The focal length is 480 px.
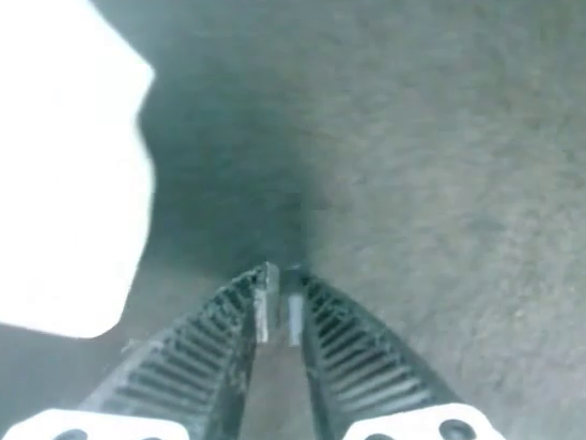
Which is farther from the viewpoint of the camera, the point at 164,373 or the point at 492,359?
the point at 492,359

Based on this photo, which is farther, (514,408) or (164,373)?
(514,408)

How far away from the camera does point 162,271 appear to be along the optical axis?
13.0cm

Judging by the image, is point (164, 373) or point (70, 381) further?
point (70, 381)

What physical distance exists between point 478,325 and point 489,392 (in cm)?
2.1

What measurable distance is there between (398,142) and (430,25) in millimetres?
29

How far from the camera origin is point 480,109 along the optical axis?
0.118 m

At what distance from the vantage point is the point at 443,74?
0.117 metres

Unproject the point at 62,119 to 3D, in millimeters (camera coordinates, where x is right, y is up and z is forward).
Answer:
(-55, 24, 118)

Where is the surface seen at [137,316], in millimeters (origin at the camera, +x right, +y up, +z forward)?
(-41, -25, 130)

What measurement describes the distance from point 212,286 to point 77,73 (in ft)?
0.204

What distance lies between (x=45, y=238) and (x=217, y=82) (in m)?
0.059

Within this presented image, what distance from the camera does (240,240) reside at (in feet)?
0.418

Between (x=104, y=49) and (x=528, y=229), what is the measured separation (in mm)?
116

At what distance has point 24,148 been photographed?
0.120 meters

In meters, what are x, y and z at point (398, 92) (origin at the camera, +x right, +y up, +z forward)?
(0.026, 0.031, 0.118)

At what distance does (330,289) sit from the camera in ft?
0.383

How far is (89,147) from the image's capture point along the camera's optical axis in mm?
120

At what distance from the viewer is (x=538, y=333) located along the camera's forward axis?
13.1 centimetres

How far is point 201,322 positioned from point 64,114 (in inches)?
2.38

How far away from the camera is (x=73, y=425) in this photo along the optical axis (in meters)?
0.076
